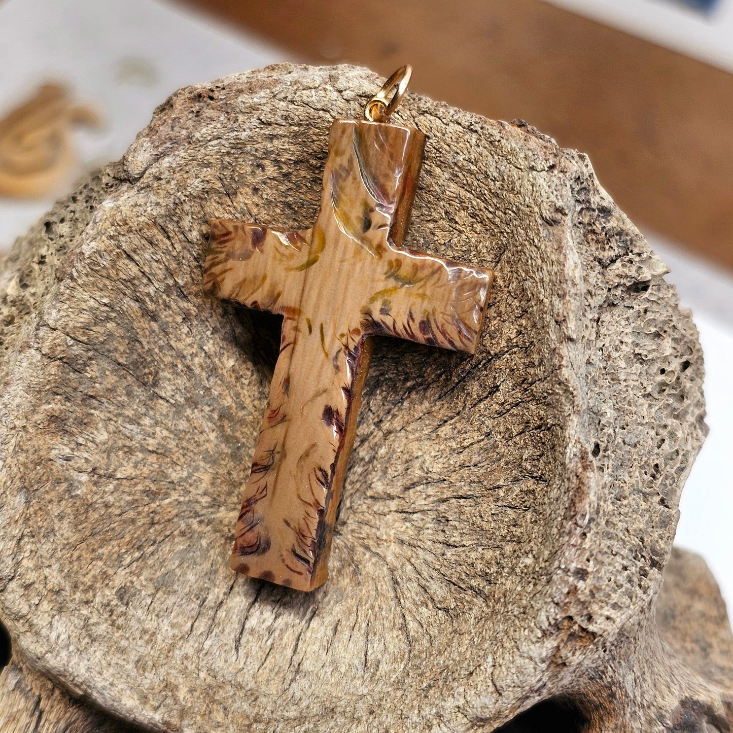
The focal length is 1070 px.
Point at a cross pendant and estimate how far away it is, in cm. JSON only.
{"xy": [332, 336], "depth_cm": 11.6}
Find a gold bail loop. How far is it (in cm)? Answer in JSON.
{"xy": [380, 97], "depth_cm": 11.6}
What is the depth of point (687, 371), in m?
0.122
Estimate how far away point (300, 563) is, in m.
0.117
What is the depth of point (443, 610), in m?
0.117
